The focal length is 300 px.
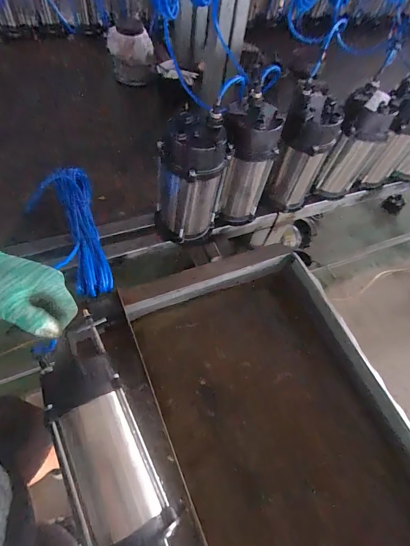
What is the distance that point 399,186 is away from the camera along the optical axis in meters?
0.96

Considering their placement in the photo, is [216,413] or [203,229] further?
[203,229]

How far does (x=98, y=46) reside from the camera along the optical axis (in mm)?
993

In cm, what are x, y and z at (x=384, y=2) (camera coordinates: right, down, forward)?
(49.3, -74.5, 83.1)

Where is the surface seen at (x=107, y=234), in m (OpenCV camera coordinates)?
(-0.233, -0.092, 0.722)

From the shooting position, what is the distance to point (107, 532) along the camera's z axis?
1.189 feet

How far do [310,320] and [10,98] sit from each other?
1.24m

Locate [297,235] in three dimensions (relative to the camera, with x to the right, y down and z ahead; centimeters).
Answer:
(46.6, -19.0, 152.2)

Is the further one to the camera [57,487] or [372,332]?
[372,332]

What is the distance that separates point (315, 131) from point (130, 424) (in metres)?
0.64

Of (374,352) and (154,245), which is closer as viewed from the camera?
(154,245)

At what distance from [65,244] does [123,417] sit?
41.5cm

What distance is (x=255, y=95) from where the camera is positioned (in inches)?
23.25

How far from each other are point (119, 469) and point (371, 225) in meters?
2.02

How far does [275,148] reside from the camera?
604 millimetres

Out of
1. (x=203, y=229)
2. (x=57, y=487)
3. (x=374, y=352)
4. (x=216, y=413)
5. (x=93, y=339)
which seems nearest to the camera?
(x=93, y=339)

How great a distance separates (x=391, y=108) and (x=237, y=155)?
0.37 meters

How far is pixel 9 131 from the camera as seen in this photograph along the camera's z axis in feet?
3.59

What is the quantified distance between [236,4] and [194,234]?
0.55 meters

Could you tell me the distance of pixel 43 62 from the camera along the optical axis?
1020 millimetres

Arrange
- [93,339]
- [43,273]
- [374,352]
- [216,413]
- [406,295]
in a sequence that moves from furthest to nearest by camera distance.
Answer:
1. [406,295]
2. [374,352]
3. [216,413]
4. [93,339]
5. [43,273]

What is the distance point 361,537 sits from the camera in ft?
1.95

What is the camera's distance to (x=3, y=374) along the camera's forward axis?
1.09 metres
